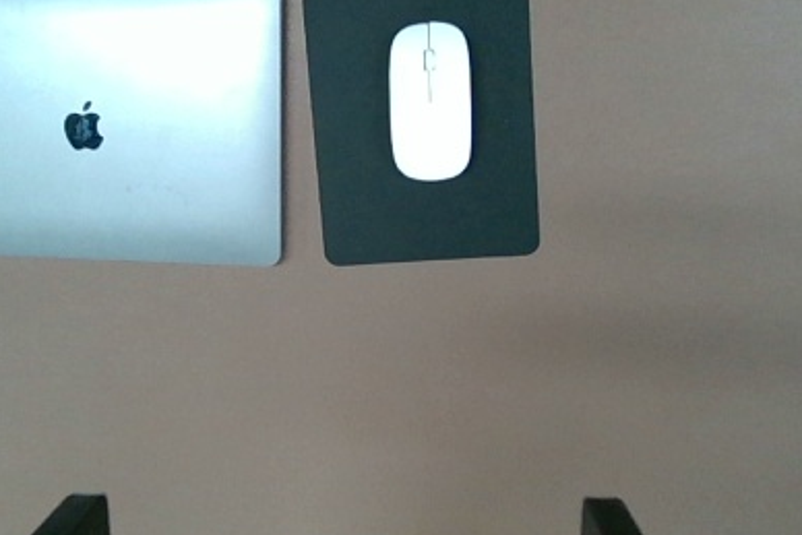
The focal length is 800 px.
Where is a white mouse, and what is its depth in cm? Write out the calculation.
Location: (426, 56)
Edge pixels: (429, 21), (429, 180)
Span in pixels = 180 - 21 = 159 px
Real span ≈ 11.5 cm
Depth = focal length × real span / span in pixels = 800 × 11.5 / 159 = 57.9 cm
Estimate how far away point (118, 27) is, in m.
0.589
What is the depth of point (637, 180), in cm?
59.6
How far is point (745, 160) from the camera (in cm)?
58.9
